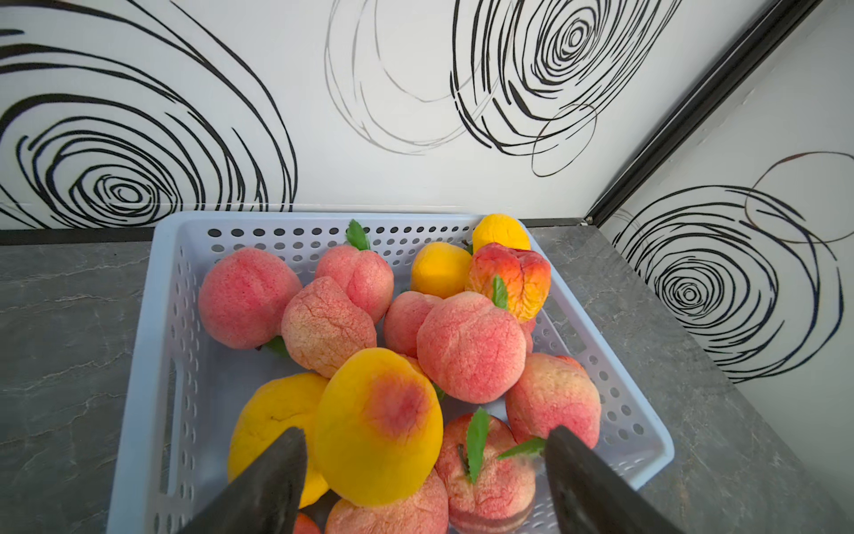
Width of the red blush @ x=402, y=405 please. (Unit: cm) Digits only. 2.9
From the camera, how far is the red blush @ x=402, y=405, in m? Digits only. 0.146
